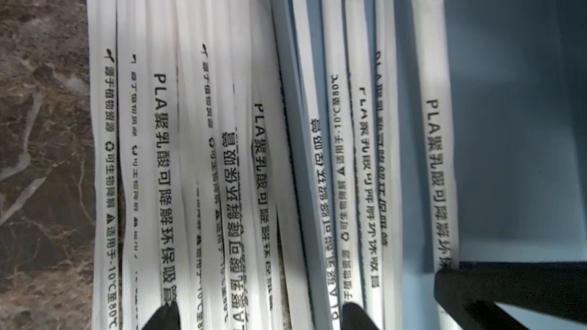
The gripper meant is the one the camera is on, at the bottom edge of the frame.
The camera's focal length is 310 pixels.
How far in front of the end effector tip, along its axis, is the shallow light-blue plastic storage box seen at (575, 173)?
Estimated 8.1 centimetres.

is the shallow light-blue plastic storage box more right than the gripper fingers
Yes.

